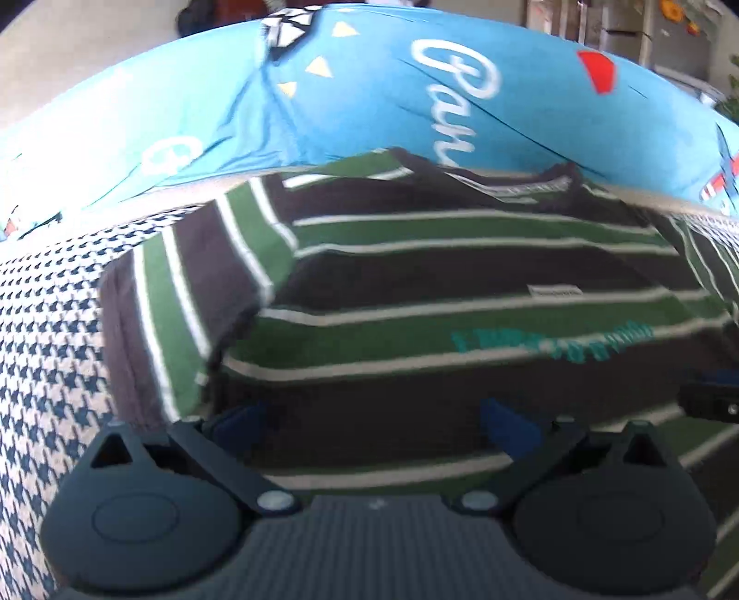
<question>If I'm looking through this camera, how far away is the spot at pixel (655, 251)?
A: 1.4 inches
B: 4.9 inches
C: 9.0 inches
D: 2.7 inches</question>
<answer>C</answer>
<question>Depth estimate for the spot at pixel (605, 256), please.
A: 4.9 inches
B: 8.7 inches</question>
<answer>B</answer>
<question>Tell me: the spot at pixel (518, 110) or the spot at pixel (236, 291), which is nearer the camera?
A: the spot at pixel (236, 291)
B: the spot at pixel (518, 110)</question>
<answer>A</answer>
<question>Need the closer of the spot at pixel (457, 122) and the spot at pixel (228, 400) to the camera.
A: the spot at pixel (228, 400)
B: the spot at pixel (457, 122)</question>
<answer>A</answer>
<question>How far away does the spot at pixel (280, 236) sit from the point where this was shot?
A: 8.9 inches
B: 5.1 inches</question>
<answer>A</answer>
